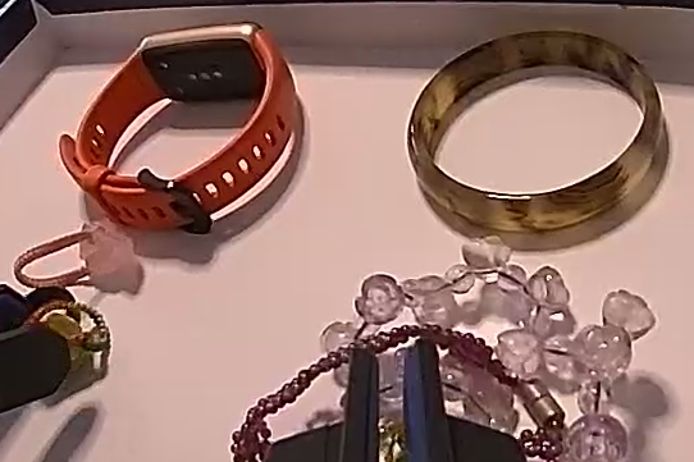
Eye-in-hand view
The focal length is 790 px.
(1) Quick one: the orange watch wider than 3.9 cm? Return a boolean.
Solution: True
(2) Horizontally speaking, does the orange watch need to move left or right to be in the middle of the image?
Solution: Right
